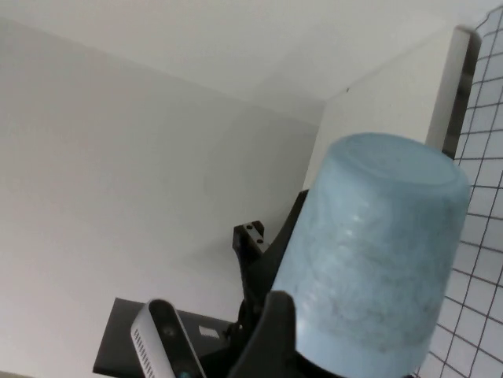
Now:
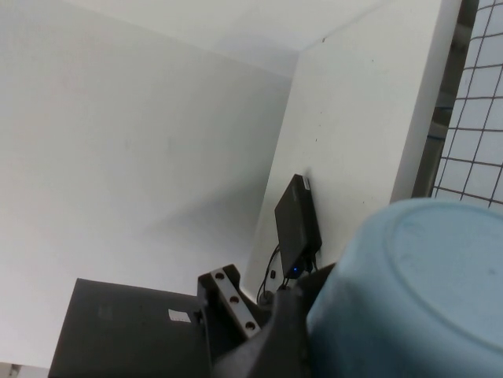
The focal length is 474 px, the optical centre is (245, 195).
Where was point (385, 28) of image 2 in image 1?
[401, 78]
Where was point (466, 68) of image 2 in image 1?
[468, 108]
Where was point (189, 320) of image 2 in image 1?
[217, 336]
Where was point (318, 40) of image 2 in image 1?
[343, 90]
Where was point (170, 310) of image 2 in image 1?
[200, 327]
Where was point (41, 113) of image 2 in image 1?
[94, 148]
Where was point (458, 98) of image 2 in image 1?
[462, 133]
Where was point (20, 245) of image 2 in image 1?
[67, 266]
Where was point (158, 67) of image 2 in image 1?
[198, 111]
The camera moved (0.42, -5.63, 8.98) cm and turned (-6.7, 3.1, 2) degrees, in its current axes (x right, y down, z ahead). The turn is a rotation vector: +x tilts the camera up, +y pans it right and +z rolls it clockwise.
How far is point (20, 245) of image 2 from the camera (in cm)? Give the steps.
Match in image 1: (67, 266)
Lens distortion: small
Without the rotation = (67, 266) rotated by (6.7, -3.1, -2) degrees = (41, 218)
Parallax in y = 218 − 245 = -27 px
Pixels from centre = 218 − 195 = 23 px
Depth = (focal length × move down − pixels from centre × move ahead) / parallax = (474 × (-5.63) − 23 × 8.98) / (-27) = (-2668.62 − 206.54) / (-27) = -2875.16 / (-27) = 106.5 cm
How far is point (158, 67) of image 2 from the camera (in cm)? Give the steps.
Match in image 1: (198, 111)
Lens distortion: small
Without the rotation = (198, 111) rotated by (6.7, -3.1, -2) degrees = (166, 54)
Parallax in y = 54 − 67 = -13 px
Pixels from centre = 54 − 195 = -141 px
Depth = (focal length × move down − pixels from centre × move ahead) / parallax = (474 × (-5.63) − (-141) × 8.98) / (-13) = (-2668.62 − (-1266.18)) / (-13) = -1402.44 / (-13) = 107.9 cm
